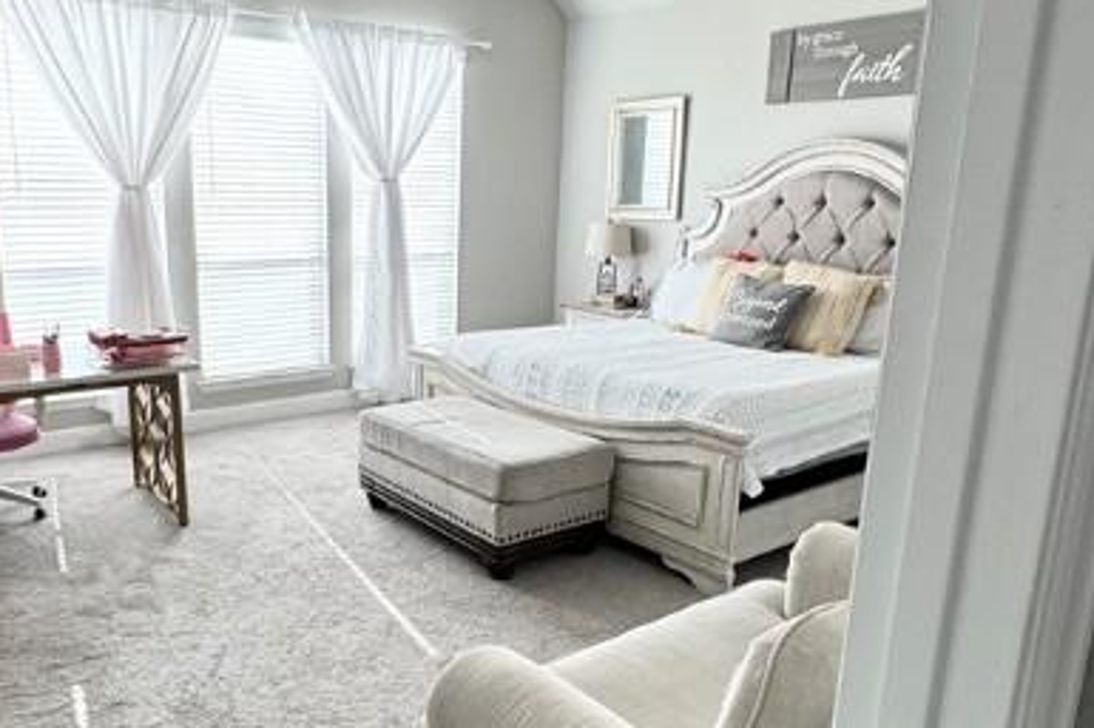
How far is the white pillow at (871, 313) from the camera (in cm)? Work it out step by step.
Opposite edges: (887, 283), (859, 355)
Real size ≈ 35.5 cm
Size in the image = √((887 - 859)² + (355 - 283)²) = 77 px
Focal length ≈ 870 px
Distance = focal length × real size / size in the image = 870 × 35.5 / 77 = 401.1 cm
